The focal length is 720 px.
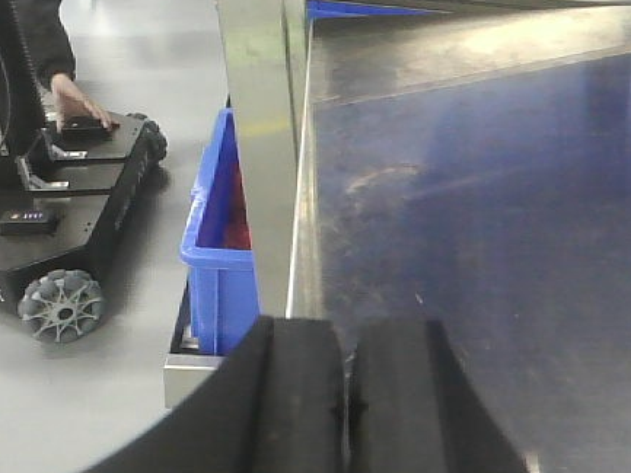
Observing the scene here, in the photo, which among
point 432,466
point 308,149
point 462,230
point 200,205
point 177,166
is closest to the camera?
point 432,466

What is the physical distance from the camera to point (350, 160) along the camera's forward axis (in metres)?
0.397

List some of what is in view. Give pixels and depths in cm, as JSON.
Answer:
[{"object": "blue crate", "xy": [219, 253], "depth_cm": 103.3}]

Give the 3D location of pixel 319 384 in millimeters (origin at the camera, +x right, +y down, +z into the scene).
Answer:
(1, 19, 94)

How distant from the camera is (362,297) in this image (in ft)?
0.992

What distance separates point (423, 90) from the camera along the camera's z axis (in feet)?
1.504

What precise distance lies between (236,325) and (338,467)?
3.506ft

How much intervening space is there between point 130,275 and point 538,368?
4.629 feet

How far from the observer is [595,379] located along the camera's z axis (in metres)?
0.261

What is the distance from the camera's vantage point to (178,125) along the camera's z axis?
7.067 ft

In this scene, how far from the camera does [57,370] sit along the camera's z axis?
137.4 centimetres

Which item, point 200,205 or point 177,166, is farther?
point 177,166

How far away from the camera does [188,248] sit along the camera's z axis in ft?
3.381

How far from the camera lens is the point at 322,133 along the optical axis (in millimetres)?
430

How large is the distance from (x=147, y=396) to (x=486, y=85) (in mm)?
1010

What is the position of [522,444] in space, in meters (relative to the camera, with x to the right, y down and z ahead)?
(0.068, 0.068, 0.241)

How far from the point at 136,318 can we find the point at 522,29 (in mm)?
1125

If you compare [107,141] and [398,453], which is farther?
[107,141]
